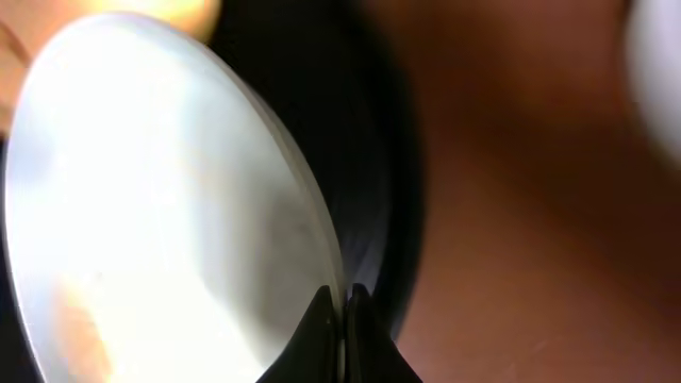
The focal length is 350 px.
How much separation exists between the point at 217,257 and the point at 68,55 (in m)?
0.091

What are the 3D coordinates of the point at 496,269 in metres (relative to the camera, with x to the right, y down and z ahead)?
(0.093, 0.046, 0.200)

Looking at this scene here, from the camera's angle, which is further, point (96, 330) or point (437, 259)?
point (437, 259)

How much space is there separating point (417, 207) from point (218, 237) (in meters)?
0.120

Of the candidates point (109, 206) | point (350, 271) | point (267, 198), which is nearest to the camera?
point (267, 198)

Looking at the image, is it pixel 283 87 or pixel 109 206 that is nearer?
pixel 109 206

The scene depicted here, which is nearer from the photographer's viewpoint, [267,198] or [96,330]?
[267,198]

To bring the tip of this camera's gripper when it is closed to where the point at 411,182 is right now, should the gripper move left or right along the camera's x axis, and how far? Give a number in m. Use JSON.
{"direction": "right", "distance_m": 0.043}

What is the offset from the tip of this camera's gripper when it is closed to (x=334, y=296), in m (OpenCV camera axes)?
(0.000, -0.008, -0.009)

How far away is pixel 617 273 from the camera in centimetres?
20.1

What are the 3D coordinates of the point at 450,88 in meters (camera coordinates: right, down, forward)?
(0.070, -0.062, 0.212)

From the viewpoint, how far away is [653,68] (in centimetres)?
20.7

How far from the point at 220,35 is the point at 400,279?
0.182 meters

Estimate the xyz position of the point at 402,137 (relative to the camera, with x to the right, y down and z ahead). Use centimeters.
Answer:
(3.9, -3.1, 20.7)

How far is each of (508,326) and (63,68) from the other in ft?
0.800

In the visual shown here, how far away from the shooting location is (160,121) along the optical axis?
120mm

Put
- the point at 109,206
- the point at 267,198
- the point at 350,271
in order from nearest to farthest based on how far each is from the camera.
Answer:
the point at 267,198, the point at 109,206, the point at 350,271

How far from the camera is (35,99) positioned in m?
0.133

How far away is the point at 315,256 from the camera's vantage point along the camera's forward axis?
0.109 metres

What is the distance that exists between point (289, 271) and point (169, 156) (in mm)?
59

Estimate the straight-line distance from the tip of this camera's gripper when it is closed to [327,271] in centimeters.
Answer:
1.6

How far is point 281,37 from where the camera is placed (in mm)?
211

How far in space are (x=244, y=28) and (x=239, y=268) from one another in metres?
0.160

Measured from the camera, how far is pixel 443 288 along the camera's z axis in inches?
7.79

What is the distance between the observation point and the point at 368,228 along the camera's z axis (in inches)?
7.82

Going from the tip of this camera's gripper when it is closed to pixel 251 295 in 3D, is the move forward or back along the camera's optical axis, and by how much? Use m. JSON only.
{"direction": "forward", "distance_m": 0.022}

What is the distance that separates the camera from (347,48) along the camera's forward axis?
211 mm
